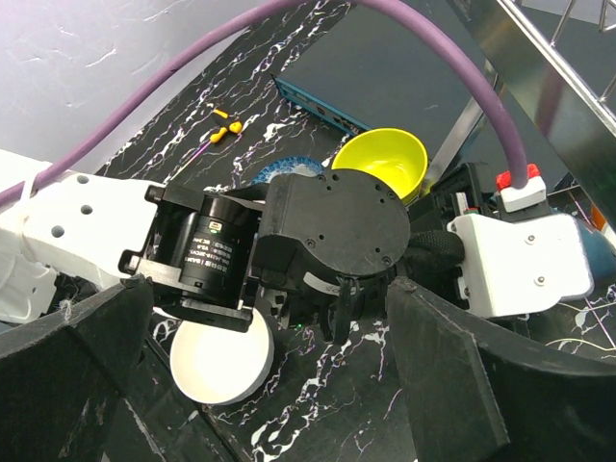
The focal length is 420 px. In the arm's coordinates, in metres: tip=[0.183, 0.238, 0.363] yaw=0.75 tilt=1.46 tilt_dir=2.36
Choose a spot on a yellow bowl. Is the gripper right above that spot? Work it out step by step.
Yellow bowl: pixel (385, 153)
Spot straight below the gripper: (393, 425)
Error right in the image ~ 0.044 m
Error up in the image ~ 0.306 m
Image right, in the arm's axes = (cos(yaw), sin(yaw)) = (cos(0.75), sin(0.75)) = (0.732, 0.682)
Image up, in the arm's axes = (-sin(yaw), cos(yaw)) = (-0.682, 0.732)
Move = error right * image right + error up * image up = 0.044 * (0.732, 0.682) + 0.306 * (-0.682, 0.732) = (-0.176, 0.254) m
New position = tip + move = (0.183, 0.238) + (-0.176, 0.254) = (0.007, 0.492) m
Distance to move = sqrt((-0.176)**2 + 0.254**2) = 0.309 m
Lined up (within 0.02 m)? 0.309 >= 0.02, so no
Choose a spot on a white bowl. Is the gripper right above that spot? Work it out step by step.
White bowl: pixel (220, 358)
Spot straight below the gripper: (393, 425)
Error right in the image ~ -0.176 m
Error up in the image ~ 0.077 m
Image right, in the arm's axes = (cos(yaw), sin(yaw)) = (cos(0.75), sin(0.75)) = (0.732, 0.682)
Image up, in the arm's axes = (-sin(yaw), cos(yaw)) = (-0.682, 0.732)
Move = error right * image right + error up * image up = -0.176 * (0.732, 0.682) + 0.077 * (-0.682, 0.732) = (-0.181, -0.064) m
New position = tip + move = (0.183, 0.238) + (-0.181, -0.064) = (0.002, 0.174) m
Distance to move = sqrt((-0.181)**2 + (-0.064)**2) = 0.192 m
Lined up (within 0.02 m)? 0.192 >= 0.02, so no
